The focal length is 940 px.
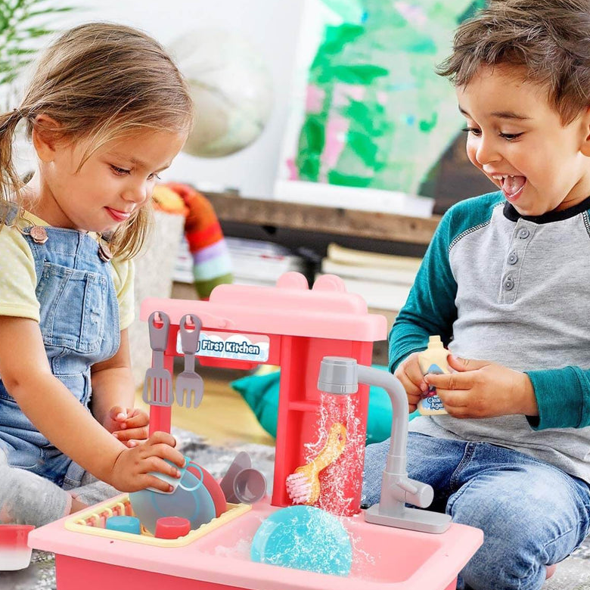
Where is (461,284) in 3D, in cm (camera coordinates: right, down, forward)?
(20, -1, 113)

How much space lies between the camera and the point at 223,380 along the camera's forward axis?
2.27 meters

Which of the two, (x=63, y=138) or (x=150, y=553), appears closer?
(x=150, y=553)

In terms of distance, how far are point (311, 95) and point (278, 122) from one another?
146 mm

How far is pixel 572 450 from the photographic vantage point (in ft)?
3.36

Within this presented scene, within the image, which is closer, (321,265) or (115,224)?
(115,224)

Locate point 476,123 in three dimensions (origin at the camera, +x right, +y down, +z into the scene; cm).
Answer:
(19, -18, 100)

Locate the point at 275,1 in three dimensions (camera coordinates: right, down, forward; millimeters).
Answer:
(-49, -744, 2400)

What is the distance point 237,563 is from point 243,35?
1857 mm

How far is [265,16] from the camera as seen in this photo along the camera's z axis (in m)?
2.41

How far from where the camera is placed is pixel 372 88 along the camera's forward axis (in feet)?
7.43

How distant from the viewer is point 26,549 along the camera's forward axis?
881mm

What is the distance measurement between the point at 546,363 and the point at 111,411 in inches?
19.9

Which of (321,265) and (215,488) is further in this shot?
(321,265)

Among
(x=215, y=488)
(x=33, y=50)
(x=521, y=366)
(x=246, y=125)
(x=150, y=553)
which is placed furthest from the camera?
(x=246, y=125)

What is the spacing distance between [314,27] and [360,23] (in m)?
0.12

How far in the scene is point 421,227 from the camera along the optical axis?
2066 mm

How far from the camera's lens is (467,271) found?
1.12 m

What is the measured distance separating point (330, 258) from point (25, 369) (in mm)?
1260

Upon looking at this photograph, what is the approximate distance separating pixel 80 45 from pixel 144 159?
0.15 m

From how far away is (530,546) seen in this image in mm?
894

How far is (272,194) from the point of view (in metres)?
2.42

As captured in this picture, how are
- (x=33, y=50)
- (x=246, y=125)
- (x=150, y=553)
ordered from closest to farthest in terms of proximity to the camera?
(x=150, y=553)
(x=33, y=50)
(x=246, y=125)
